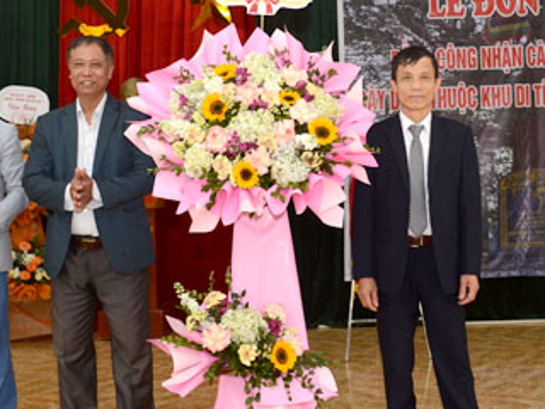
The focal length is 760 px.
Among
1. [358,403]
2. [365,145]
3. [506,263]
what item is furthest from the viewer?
[506,263]

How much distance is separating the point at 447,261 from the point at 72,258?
52.6 inches

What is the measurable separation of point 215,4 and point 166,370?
8.25 ft

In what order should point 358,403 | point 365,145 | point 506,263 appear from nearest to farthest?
point 365,145 < point 358,403 < point 506,263

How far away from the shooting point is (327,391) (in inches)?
103

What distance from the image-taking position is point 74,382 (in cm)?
282

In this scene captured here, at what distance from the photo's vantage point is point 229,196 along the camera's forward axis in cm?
249

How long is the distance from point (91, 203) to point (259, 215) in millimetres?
628

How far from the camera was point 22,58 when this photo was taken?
5.80 meters

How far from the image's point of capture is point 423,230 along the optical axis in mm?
2703

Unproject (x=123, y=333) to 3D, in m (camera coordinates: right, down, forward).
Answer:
(-0.54, 0.47, 2.78)

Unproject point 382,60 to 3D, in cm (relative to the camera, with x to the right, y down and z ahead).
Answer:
(79, -104, 552)

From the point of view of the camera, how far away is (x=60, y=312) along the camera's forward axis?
2817 millimetres

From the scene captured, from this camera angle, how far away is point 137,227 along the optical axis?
2.80m

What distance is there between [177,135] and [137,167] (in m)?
0.43

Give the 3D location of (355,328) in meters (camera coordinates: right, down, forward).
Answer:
(0.60, 0.89, 5.66)

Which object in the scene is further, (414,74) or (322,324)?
(322,324)

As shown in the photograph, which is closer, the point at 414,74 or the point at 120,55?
the point at 414,74

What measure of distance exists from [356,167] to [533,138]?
11.2ft

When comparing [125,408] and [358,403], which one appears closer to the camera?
[125,408]

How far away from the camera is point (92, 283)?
2.81m

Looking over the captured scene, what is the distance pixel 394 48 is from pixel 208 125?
11.1 ft

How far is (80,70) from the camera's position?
110 inches
